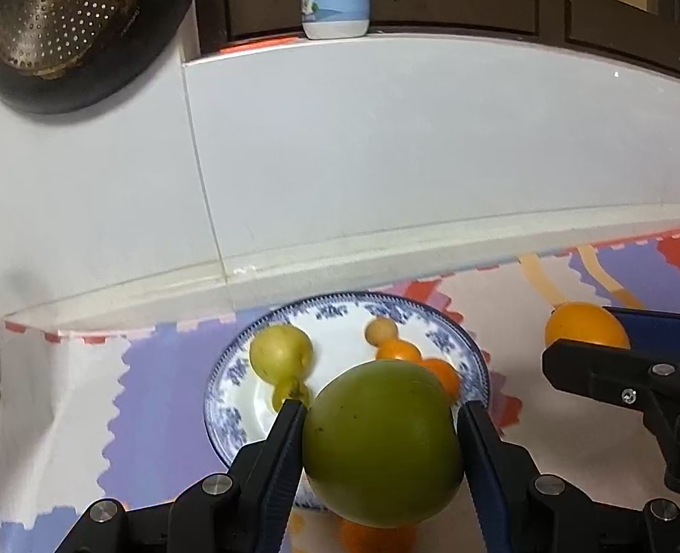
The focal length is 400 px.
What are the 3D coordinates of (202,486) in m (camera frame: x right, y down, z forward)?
(-0.030, 0.043, 0.072)

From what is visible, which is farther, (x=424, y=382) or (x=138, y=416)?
(x=138, y=416)

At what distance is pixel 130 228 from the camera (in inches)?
13.25

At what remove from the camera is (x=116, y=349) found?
1.162 ft

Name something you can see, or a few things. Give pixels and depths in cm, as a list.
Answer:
- blue-patterned plate [231, 419]: 27.3 cm
- big green apple [382, 442]: 8.8 cm

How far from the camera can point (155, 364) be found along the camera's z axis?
1.116 feet

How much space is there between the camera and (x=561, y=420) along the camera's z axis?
24.7cm

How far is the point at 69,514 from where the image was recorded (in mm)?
209

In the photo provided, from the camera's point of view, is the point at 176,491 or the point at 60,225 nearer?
the point at 176,491

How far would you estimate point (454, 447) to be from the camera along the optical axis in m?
0.09

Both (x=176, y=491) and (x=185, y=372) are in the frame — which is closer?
(x=176, y=491)

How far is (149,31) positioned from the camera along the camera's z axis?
234 mm

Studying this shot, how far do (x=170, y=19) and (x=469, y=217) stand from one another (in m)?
0.34

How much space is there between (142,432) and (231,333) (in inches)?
4.92

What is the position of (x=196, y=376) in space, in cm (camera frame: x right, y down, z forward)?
(-12.6, 8.4, 32.4)

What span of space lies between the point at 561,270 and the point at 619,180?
0.15 m

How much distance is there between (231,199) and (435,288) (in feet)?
0.70

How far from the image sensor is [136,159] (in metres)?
0.30
